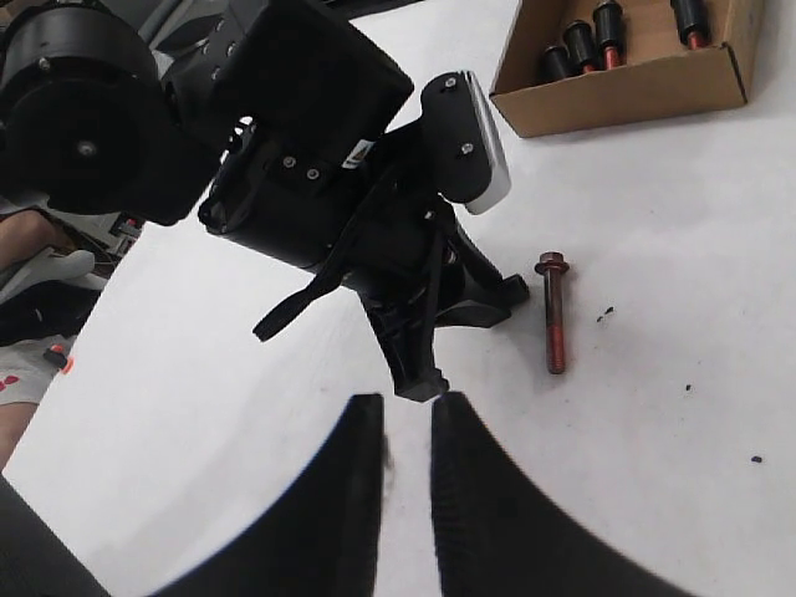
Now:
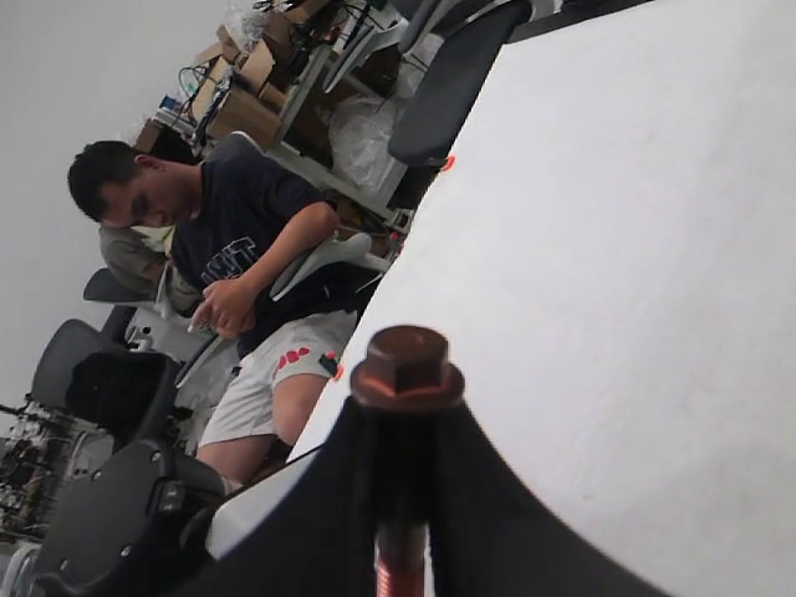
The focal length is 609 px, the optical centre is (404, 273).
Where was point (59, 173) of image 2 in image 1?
out of view
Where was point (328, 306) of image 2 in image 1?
[41, 332]
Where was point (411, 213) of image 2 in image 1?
[134, 240]
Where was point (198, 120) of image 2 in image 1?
out of view
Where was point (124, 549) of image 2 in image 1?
out of view
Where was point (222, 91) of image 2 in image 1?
out of view
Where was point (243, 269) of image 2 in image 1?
out of view
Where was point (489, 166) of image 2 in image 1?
hidden
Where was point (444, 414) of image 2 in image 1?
on the gripper
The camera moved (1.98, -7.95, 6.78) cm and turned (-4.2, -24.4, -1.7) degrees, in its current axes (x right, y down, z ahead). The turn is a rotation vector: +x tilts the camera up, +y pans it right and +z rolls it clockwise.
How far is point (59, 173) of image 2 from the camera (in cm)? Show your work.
In image 1: out of view, so can't triangulate
Depth ≈ 341.2 cm
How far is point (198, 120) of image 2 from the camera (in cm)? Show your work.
In image 1: out of view, so can't triangulate
Depth ≈ 253.6 cm
